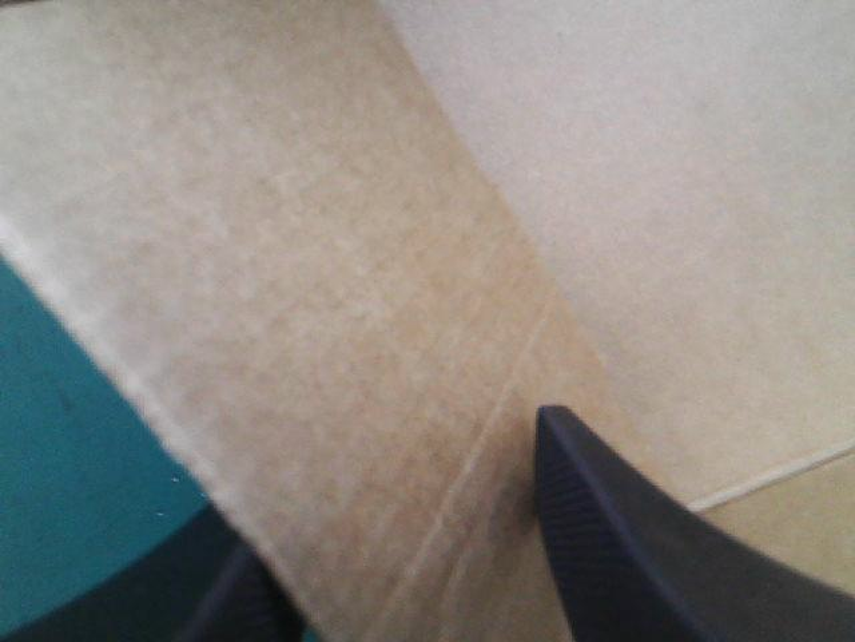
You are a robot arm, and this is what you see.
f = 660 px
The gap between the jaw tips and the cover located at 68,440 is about 16.6 cm.
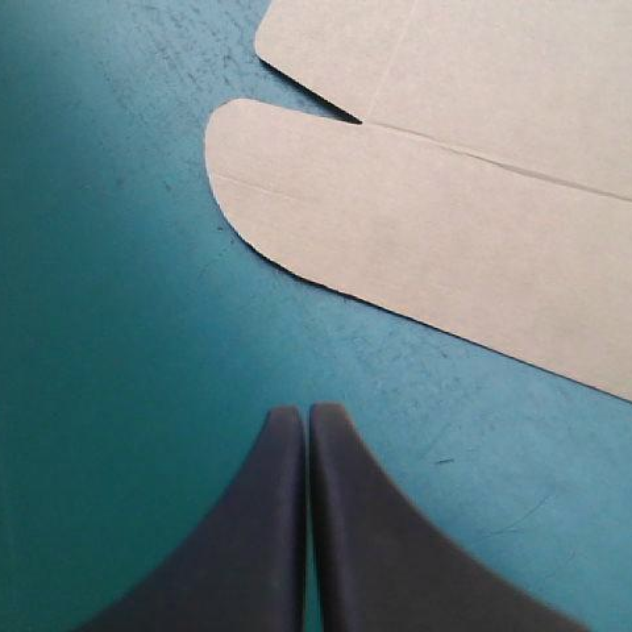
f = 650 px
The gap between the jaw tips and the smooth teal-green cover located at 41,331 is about 31.2 cm.
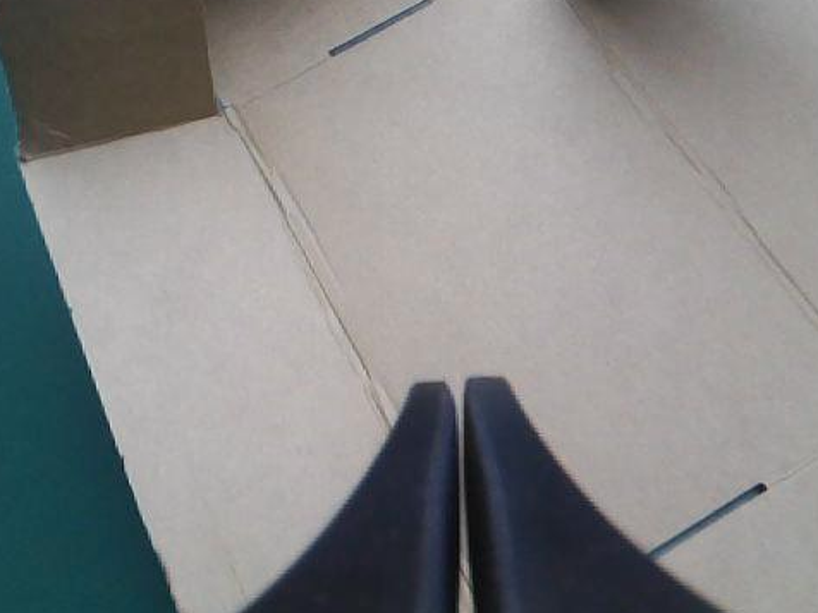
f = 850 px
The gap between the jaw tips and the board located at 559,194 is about 29.9 cm.
